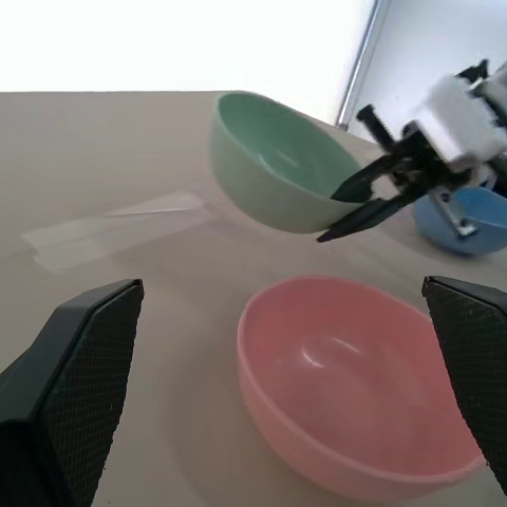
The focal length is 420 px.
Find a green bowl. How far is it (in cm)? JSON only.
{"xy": [284, 190], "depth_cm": 26.1}
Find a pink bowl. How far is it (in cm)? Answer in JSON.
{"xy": [348, 391], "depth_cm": 25.2}
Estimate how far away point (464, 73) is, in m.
0.26
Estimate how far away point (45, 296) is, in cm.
27.7
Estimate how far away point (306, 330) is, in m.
0.28
